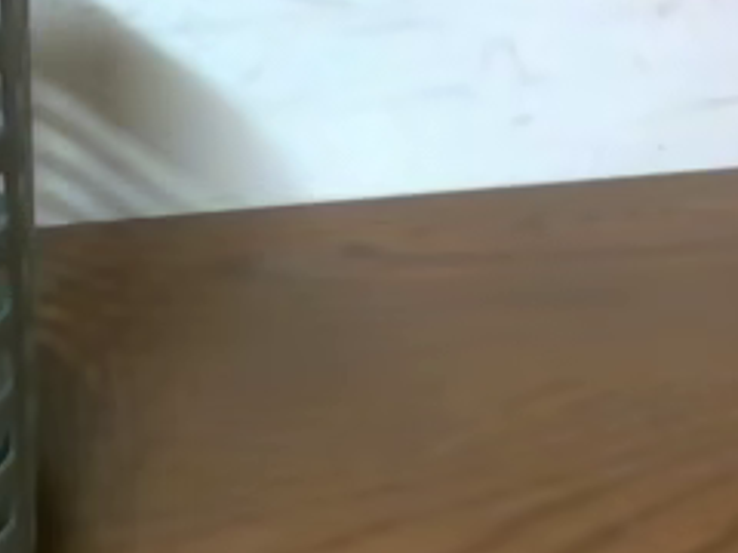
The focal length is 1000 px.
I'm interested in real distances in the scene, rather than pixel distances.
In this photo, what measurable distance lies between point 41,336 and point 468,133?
30.3cm

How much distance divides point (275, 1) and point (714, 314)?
0.290 meters

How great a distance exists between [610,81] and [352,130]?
165 mm

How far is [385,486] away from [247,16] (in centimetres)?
30.5

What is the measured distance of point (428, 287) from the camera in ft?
1.803

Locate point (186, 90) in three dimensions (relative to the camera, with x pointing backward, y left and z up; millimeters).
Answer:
(-587, 109, 110)

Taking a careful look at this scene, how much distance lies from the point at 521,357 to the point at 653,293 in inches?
4.10

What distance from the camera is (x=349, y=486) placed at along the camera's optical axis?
1.291 feet

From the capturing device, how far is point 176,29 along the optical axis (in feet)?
1.867

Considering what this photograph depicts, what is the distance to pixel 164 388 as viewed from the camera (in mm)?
447

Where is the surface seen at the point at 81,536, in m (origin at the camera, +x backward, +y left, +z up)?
(-0.356, 0.107, -0.097)

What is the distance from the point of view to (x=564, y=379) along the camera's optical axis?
0.473 m

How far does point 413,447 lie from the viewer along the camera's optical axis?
0.419 m

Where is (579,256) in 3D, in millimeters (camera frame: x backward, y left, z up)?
(-588, -115, 10)

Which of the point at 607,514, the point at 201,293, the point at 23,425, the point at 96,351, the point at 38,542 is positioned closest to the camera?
the point at 23,425

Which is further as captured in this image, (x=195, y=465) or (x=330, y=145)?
(x=330, y=145)

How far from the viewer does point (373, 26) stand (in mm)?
601

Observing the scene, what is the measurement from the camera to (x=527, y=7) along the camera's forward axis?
2.041ft

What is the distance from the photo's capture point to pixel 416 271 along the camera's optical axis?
0.564 meters

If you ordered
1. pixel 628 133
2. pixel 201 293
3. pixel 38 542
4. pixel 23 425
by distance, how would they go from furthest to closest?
pixel 628 133
pixel 201 293
pixel 38 542
pixel 23 425

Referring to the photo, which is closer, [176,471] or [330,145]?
[176,471]

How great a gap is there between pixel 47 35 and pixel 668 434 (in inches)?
15.08

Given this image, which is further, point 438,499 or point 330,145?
point 330,145
